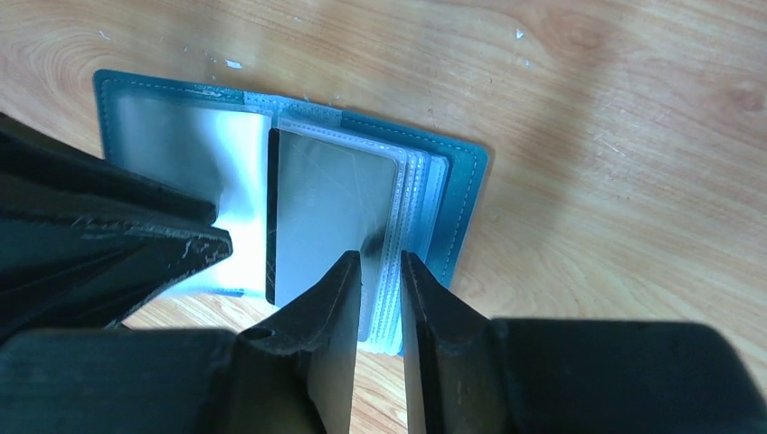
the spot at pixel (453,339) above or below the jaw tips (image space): below
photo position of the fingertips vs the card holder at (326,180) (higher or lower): lower
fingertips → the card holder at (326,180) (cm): 3
